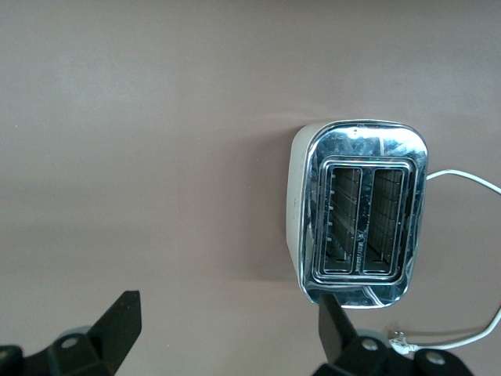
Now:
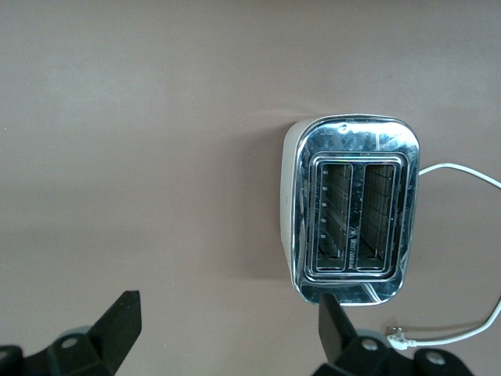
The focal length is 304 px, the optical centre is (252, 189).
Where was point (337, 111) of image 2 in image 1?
[344, 116]
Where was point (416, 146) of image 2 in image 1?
[424, 152]
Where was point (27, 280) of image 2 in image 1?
[32, 277]
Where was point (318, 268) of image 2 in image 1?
[325, 270]
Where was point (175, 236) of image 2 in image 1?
[181, 236]
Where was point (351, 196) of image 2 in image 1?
[359, 199]
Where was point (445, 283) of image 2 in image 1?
[447, 289]
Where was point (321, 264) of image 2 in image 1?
[328, 266]
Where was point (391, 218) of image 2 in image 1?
[398, 223]
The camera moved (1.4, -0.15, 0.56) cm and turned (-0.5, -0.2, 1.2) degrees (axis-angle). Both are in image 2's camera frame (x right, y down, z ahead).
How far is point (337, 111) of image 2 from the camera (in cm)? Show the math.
In image 1: (344, 116)
Lens distortion: small
With the camera's turn undone = (344, 116) rotated by (0.5, 0.2, -1.2) degrees = (344, 111)
Disparity in x = 344 - 337 = 7 px, too small to triangulate
Depth by eye: about 52.1 cm
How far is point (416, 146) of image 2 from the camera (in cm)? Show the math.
In image 1: (424, 152)
Lens distortion: small
With the camera's turn undone = (424, 152) rotated by (0.5, 0.2, -1.2) degrees = (425, 146)
Disparity in x = 425 - 416 = 9 px, too small to triangulate
Depth by eye: about 35.9 cm
